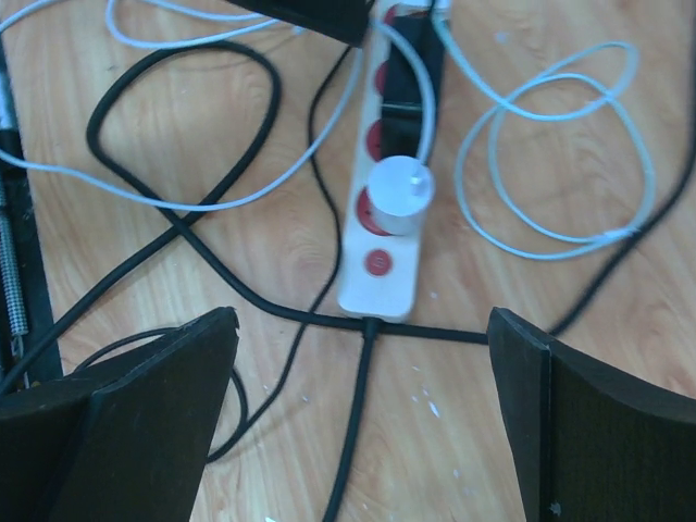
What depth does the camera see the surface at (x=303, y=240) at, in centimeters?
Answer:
31.6 cm
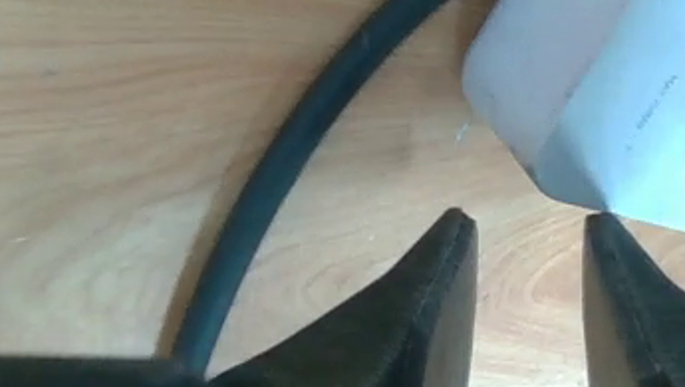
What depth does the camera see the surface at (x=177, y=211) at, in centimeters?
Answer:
15.1 cm
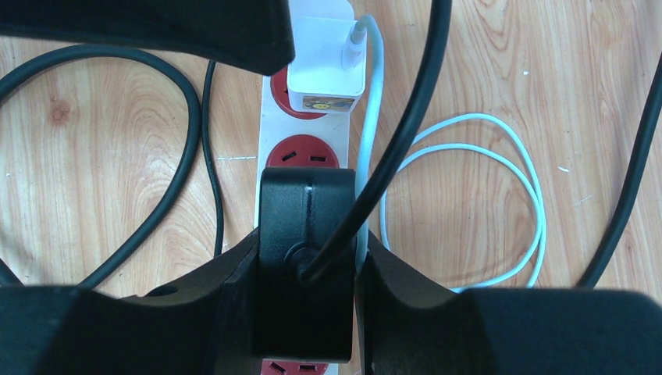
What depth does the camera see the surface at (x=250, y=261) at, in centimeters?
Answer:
9.6 cm
